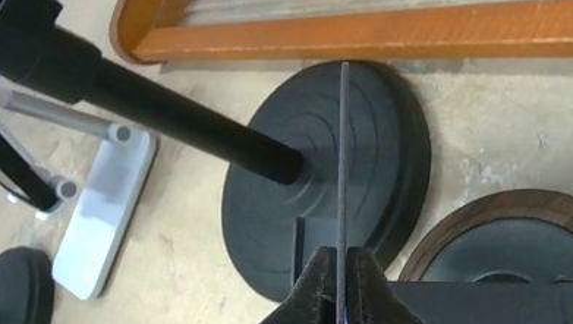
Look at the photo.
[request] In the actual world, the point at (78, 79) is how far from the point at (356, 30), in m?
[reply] 0.122 meters.
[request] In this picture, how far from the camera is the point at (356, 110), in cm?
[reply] 26.2 centimeters.
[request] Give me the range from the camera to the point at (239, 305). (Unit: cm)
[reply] 30.3 centimeters.
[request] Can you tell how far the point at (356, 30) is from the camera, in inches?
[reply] 10.9 inches.
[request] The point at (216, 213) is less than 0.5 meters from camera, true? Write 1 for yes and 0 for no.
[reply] 1
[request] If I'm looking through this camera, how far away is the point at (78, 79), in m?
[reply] 0.205 meters.
